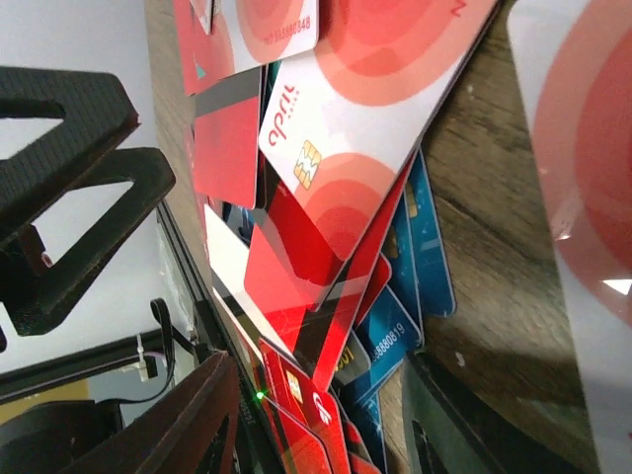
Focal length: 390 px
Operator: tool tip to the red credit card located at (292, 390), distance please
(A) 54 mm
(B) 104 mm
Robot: A
